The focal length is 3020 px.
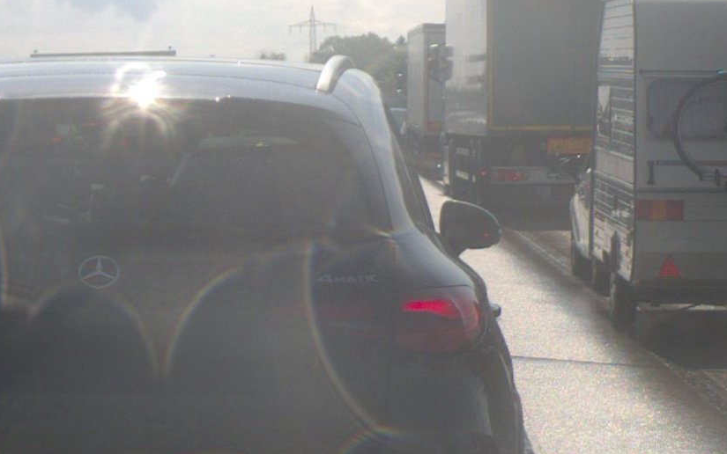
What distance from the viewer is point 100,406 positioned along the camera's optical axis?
6.28 m

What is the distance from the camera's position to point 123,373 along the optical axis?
20.7 feet

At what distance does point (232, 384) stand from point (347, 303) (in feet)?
0.98

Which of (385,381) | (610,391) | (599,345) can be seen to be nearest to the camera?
(385,381)

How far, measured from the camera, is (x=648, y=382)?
17501mm

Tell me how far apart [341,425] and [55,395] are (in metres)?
0.60

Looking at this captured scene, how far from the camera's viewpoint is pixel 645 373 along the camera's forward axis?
59.3ft

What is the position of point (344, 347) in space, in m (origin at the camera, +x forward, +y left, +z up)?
(6.36, 0.04, -0.25)

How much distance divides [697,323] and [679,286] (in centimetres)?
28

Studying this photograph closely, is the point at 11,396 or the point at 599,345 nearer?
the point at 11,396

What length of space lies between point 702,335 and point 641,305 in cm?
151

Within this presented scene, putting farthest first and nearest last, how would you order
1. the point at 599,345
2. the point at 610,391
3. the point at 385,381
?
the point at 599,345, the point at 610,391, the point at 385,381

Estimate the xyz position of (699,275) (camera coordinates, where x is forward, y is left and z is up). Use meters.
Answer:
(20.13, -2.22, -0.32)

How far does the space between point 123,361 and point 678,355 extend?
14200mm

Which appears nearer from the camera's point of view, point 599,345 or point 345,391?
point 345,391

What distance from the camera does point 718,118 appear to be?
20215 millimetres

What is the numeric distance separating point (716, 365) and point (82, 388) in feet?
46.8

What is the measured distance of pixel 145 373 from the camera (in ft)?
20.7

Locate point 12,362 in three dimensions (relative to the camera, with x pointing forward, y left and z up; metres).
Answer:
(6.29, 0.73, -0.28)

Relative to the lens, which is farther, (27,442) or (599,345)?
(599,345)

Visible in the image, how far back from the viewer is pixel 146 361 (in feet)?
20.6

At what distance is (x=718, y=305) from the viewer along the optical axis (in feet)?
66.3

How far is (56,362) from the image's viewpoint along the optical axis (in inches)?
248
